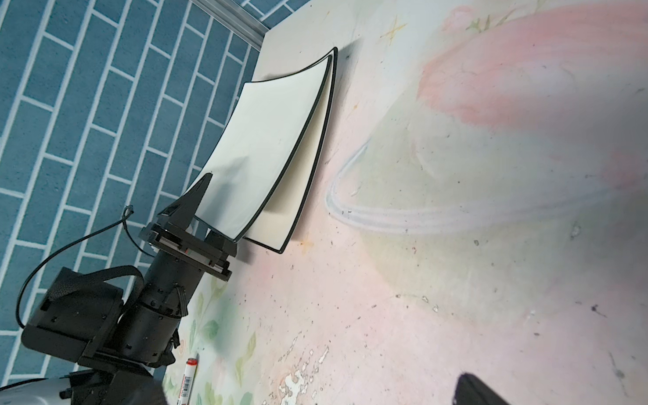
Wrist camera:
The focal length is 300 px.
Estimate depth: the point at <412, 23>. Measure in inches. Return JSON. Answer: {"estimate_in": 11.6}
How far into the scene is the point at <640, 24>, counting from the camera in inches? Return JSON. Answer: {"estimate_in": 6.8}
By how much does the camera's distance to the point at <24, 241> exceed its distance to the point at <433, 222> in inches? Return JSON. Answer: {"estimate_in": 7.4}
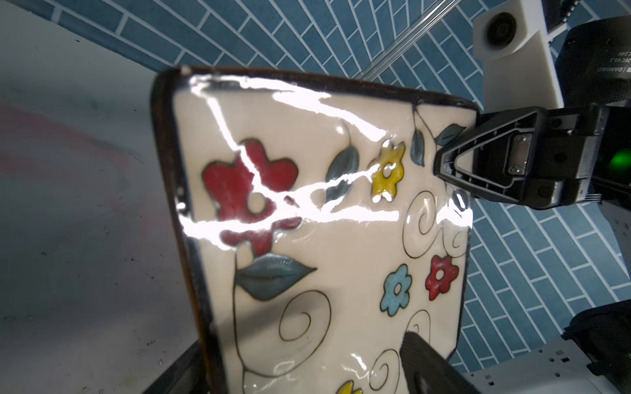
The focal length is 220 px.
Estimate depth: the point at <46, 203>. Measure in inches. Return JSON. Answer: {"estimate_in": 7.9}
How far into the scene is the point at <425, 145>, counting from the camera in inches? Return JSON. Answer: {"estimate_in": 5.5}
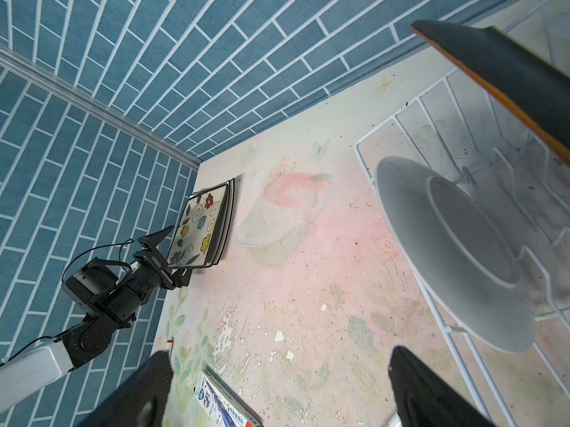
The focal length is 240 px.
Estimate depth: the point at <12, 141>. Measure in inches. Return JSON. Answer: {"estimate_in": 22.2}
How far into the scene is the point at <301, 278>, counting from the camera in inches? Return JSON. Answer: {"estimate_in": 16.6}
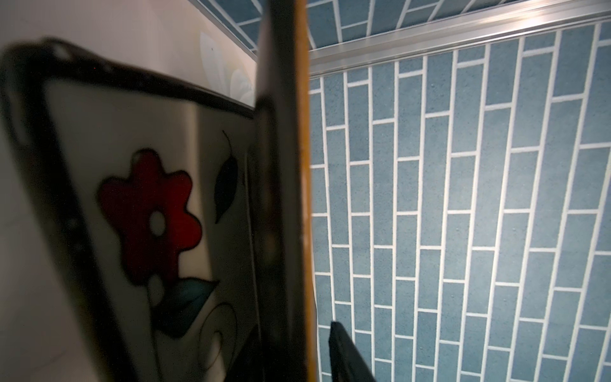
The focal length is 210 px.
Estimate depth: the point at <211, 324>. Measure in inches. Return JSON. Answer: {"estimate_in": 3.7}
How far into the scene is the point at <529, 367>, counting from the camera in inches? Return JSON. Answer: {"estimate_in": 15.6}
